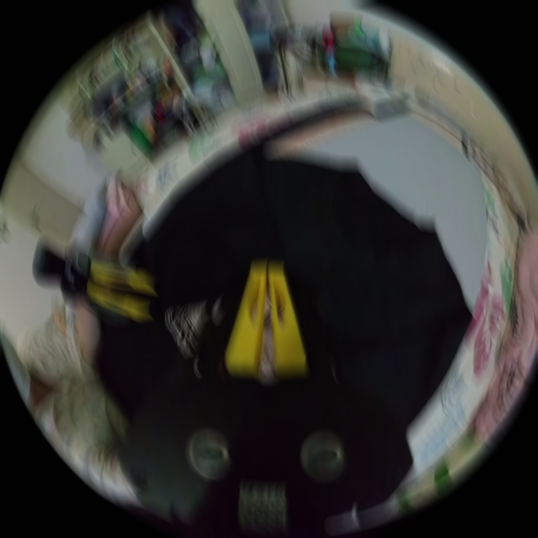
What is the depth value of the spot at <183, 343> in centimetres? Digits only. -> 18.1
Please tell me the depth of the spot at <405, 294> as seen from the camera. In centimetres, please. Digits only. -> 13.9
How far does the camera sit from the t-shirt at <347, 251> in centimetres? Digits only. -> 16.9
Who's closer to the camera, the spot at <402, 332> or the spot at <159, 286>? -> spot at <402, 332>
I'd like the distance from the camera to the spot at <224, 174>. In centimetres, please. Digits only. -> 24.4
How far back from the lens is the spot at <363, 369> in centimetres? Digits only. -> 12.8
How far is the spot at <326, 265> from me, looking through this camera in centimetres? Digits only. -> 17.0
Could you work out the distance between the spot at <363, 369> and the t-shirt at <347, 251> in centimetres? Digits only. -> 13.0
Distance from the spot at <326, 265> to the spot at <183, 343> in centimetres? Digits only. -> 20.6
